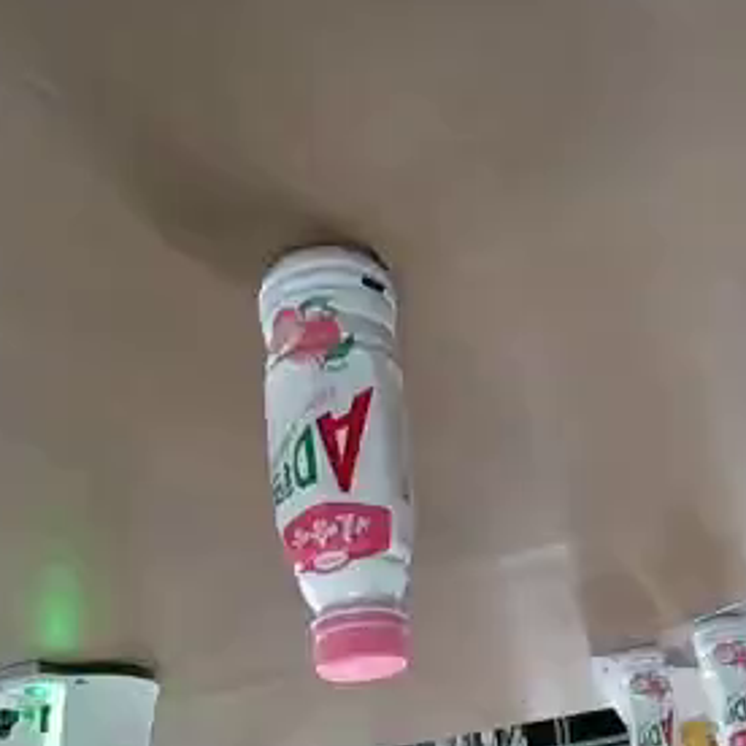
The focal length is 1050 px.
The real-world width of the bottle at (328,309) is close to 0.060 meters.
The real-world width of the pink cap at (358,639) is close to 0.040 meters.
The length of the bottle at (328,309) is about 0.201 meters.
